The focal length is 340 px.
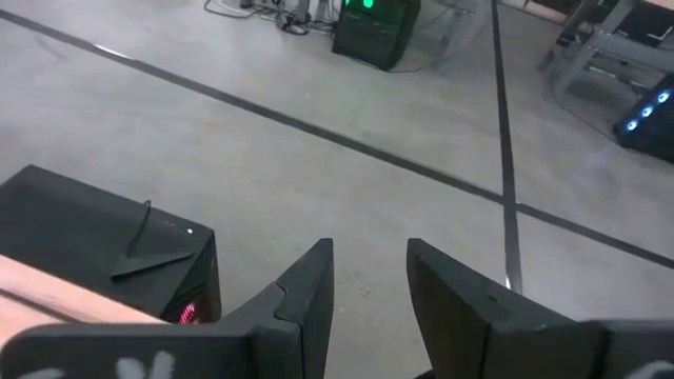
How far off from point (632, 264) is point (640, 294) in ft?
0.560

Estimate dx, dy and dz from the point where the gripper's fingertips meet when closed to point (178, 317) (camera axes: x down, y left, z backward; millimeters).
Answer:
(239, 345, -597)

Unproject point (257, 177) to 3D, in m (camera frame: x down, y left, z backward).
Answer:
(-0.071, 0.370, -1.547)

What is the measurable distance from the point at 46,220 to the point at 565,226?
6.830ft

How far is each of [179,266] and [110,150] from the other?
1088 mm

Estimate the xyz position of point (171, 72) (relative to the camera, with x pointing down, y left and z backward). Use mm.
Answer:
(-676, 941, -1902)

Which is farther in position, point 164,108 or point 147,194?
point 164,108

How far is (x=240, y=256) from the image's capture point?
4.201ft

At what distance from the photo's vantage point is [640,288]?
161.0 centimetres

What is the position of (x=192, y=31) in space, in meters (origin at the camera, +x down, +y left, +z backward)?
(-1.068, 0.971, -2.240)

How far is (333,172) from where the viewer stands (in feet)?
5.492

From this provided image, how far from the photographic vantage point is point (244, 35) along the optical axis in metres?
2.342

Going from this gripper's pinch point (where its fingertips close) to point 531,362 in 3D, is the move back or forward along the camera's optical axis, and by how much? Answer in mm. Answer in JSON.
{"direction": "back", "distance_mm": 60}

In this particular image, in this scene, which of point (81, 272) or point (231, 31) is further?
point (231, 31)

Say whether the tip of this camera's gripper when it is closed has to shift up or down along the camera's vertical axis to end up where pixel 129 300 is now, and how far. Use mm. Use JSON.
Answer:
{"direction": "down", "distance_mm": 178}

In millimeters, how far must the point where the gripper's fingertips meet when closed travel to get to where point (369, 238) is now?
1369

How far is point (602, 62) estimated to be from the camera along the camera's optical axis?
2.602 meters

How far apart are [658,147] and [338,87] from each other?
7.607ft

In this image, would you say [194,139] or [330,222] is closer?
[330,222]

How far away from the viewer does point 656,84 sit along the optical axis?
2.323 m

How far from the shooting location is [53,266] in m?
0.626

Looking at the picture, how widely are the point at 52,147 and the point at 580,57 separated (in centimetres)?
318.0

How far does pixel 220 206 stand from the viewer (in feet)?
4.602

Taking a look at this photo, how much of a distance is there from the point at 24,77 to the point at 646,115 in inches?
145.62

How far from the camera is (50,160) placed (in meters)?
1.375

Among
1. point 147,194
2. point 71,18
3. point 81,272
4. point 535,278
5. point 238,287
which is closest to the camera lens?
point 81,272

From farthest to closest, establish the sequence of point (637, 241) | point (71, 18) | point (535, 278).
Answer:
point (71, 18) > point (637, 241) > point (535, 278)
